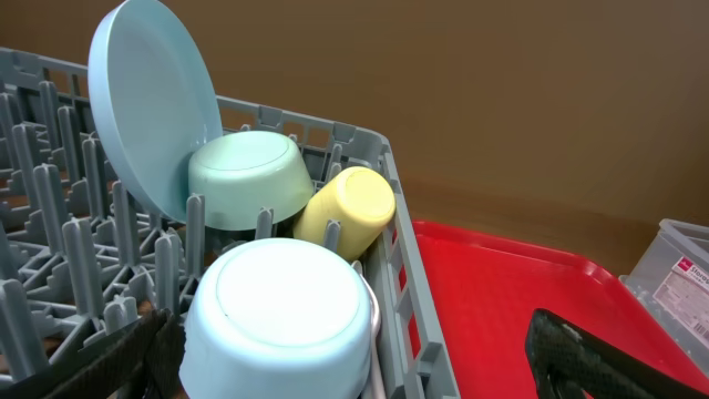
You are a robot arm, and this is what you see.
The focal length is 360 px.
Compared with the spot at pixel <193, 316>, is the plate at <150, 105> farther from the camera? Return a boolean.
true
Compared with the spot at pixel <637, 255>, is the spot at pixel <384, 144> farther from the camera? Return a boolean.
false
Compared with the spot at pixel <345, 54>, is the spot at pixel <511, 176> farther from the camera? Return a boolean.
true
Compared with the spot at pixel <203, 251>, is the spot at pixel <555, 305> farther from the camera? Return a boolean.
true
